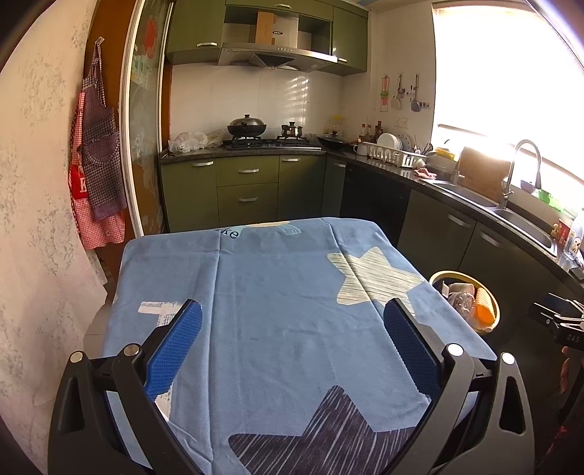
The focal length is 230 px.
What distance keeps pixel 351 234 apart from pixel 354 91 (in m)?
1.985

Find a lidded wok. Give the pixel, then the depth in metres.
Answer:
(247,125), 1.508 metres

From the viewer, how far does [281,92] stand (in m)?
1.779

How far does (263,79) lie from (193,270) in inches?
78.36

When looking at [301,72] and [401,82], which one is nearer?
[401,82]

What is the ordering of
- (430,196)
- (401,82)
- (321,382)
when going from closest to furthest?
1. (321,382)
2. (430,196)
3. (401,82)

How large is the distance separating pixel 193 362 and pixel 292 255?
29.2 centimetres

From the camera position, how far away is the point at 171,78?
137.1 centimetres

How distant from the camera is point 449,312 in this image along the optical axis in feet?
1.061

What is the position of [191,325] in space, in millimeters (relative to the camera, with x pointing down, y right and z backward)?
(43, -50, -100)

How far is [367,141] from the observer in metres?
1.676

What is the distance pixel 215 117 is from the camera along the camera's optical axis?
5.554ft

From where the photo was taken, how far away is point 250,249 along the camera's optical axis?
47.4 centimetres

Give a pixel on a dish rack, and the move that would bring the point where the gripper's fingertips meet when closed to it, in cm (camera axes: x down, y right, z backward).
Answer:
(396,154), offset (-61.2, 70.5, -116.3)

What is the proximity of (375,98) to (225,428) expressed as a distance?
225.6 centimetres

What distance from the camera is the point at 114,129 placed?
0.652 metres

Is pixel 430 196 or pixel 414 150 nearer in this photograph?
pixel 430 196

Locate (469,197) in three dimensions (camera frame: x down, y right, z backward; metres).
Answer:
(-0.230, 0.950, -0.887)

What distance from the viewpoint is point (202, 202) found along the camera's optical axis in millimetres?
1521
